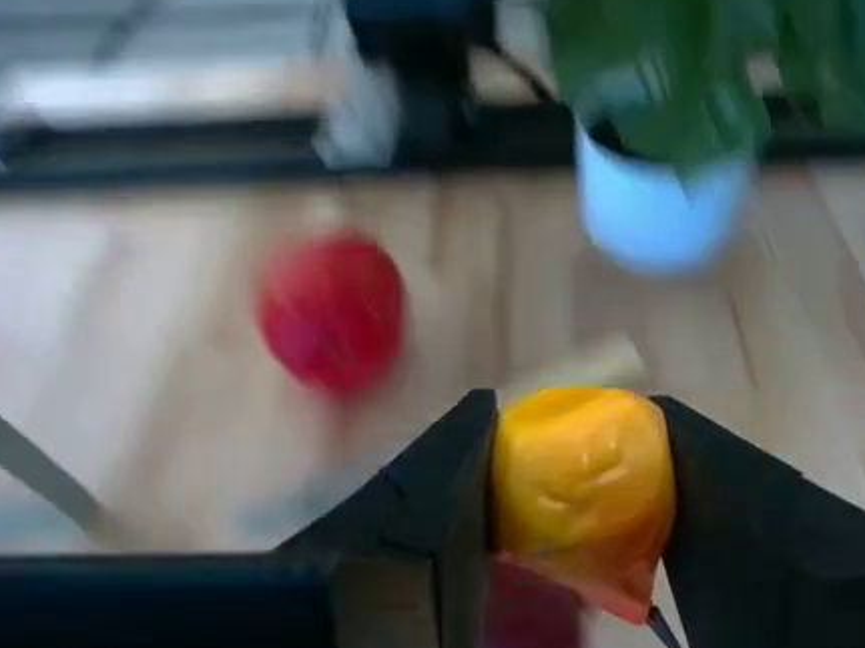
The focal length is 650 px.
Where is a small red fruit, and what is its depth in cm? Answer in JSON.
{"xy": [330, 297], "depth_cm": 30.6}
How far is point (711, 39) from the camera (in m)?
0.240
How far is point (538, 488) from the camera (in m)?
0.083
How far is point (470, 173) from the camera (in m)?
0.463
